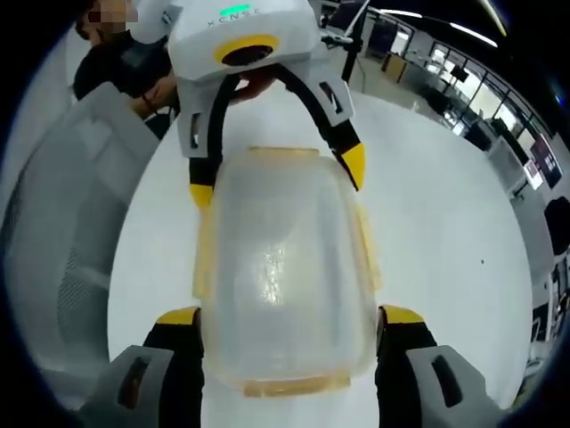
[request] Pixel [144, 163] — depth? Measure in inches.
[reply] It's 9.2 in away.
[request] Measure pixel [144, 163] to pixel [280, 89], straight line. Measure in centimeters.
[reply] 33.6 cm or so.
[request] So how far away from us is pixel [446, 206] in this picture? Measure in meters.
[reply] It's about 0.257 m away.
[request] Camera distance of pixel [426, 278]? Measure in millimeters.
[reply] Approximately 189 mm.
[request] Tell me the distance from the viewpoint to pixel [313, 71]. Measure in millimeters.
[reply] I'd say 95 mm.
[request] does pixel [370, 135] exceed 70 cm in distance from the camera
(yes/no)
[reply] no
